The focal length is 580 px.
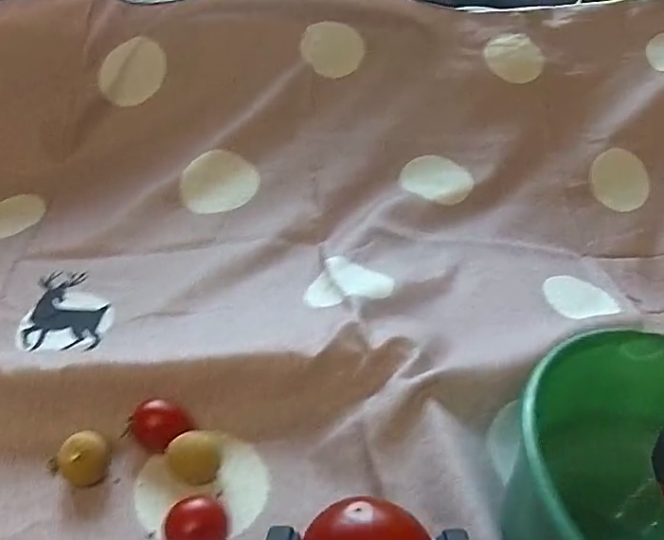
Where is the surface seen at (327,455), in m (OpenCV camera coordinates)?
(-0.003, 0.092, 0.279)

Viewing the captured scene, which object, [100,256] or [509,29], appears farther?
[509,29]

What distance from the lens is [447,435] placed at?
0.263 meters

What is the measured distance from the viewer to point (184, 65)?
21.02 inches

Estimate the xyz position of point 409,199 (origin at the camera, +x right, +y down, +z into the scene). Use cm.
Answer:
(6.7, -6.3, 50.8)

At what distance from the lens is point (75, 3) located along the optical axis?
1.654ft

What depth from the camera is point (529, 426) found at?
20.4 cm

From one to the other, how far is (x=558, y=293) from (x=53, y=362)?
366 mm

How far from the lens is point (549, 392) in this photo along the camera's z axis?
0.259 m

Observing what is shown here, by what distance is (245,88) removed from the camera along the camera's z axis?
53.7 cm

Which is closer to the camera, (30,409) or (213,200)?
(30,409)

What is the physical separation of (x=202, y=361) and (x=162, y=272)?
13.6 cm

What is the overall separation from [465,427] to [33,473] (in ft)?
0.734

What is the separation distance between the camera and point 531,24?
0.602 m

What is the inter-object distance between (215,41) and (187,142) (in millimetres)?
116

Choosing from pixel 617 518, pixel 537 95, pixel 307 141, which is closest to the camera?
pixel 617 518

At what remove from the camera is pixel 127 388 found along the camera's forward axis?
0.935 feet

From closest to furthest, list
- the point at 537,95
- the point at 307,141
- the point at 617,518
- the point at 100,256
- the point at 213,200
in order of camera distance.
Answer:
the point at 617,518
the point at 100,256
the point at 213,200
the point at 307,141
the point at 537,95

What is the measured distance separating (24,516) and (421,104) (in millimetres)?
497

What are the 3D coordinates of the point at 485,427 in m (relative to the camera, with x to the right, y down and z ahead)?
(0.081, 0.082, 0.292)

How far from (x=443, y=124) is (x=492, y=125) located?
0.051 meters

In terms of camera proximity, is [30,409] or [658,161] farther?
[658,161]

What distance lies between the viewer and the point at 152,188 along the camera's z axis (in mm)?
480
